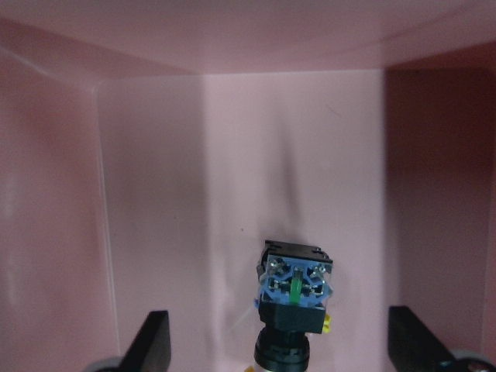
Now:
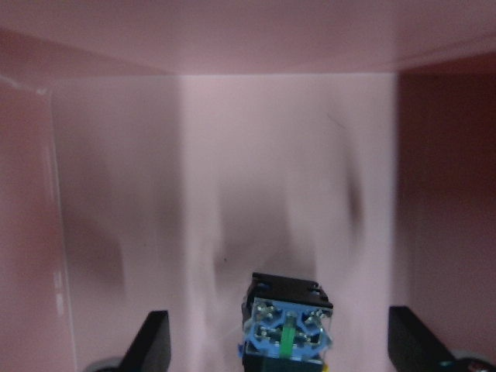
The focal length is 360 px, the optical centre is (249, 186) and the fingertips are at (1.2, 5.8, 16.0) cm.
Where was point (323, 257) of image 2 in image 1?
[324, 228]
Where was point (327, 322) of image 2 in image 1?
[328, 277]
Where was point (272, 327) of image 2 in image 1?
[282, 280]
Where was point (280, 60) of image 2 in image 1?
[286, 61]
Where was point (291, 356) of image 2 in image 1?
[299, 304]
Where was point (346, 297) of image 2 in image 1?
[344, 261]
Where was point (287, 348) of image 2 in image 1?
[296, 297]
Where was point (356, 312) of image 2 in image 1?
[353, 273]
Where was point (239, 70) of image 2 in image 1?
[252, 69]
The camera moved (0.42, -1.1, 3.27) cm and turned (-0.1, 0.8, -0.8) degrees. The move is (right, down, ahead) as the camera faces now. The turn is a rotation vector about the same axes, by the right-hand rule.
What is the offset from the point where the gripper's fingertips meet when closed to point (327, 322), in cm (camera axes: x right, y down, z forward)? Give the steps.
Match in image 1: (328, 277)
Lens distortion: small
With the camera's turn undone = (328, 277) rotated by (0.1, -0.8, 0.8) degrees = (321, 277)
Shift in y = 277 - 322 = -45 px
Pixels from centre = 277 - 186 = 91 px
Depth = (focal length · move down - pixels from centre · move ahead) / shift = (360 · (-1.1) - 91 · 3.27) / (-45) = (-396 - 297.57) / (-45) = -693.57 / (-45) = 15.4 cm
Right of the camera = (x - centre x) · depth / focal length = (327 - 249) · 15.4 / 360 = 3.3 cm
Down from the camera = (y - centre y) · depth / focal length = (322 - 186) · 15.4 / 360 = 5.8 cm
From the fingertips = (right, down, depth) - fingertips = (3.3, 5.8, 15.4) - (1.2, 5.8, 16.0) = (2.1, 0.0, -0.6) cm
Between the fingers? maybe
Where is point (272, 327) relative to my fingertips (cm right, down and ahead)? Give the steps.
Match in image 1: (282, 280)
Lens distortion: small
With the camera's turn undone = (282, 280) rotated by (0.1, -0.8, 0.8) degrees = (276, 280)
Shift in y = 280 - 327 = -47 px
Pixels from centre = 280 - 186 = 94 px
Depth = (focal length · move down - pixels from centre · move ahead) / shift = (360 · (-1.1) - 94 · 3.27) / (-47) = (-396 - 307.38) / (-47) = -703.38 / (-47) = 15.0 cm
Right of the camera = (x - centre x) · depth / focal length = (272 - 249) · 15.0 / 360 = 1.0 cm
Down from the camera = (y - centre y) · depth / focal length = (327 - 186) · 15.0 / 360 = 5.9 cm
From the fingertips = (right, down, depth) - fingertips = (1.0, 5.9, 15.0) - (1.2, 5.8, 16.0) = (-0.2, 0.1, -1.0) cm
Between the fingers? yes
